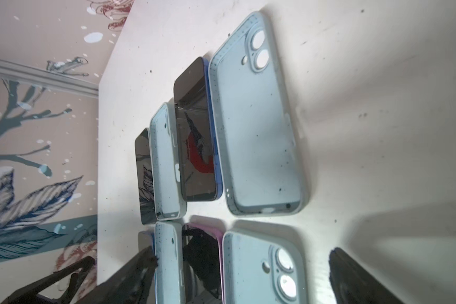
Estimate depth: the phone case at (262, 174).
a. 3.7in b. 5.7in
b
